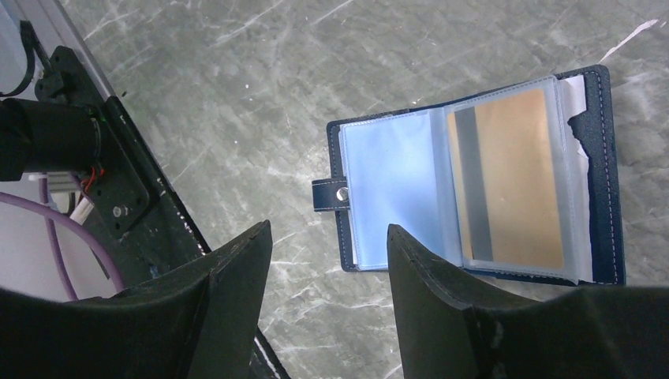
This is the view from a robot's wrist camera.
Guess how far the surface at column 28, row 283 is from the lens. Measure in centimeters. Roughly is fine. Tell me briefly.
The surface at column 28, row 283 sits 41 cm from the camera.

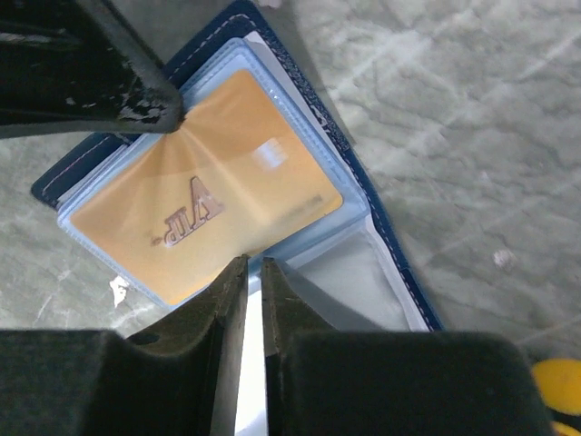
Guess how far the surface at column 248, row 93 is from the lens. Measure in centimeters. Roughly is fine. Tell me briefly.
The surface at column 248, row 93 sits 13 cm from the camera.

